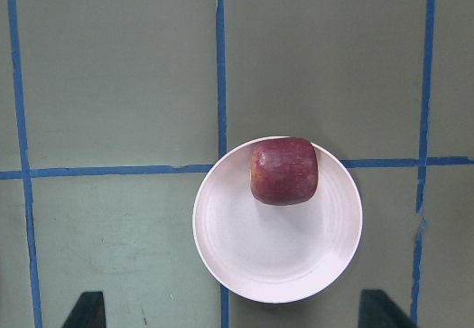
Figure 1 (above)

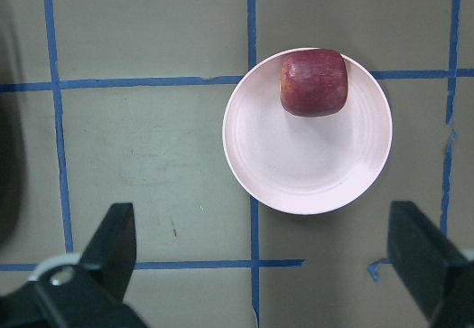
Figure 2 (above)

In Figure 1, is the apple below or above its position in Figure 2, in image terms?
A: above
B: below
B: below
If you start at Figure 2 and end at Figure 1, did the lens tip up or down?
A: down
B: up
B: up
